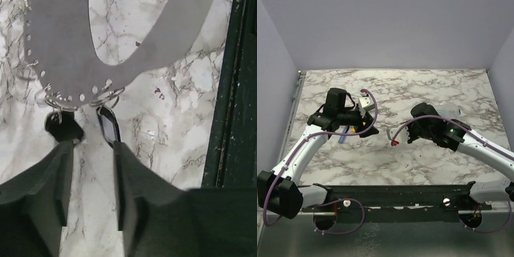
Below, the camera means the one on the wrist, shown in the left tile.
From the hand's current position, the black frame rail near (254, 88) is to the right.
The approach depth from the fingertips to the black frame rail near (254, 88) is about 8.2 inches.
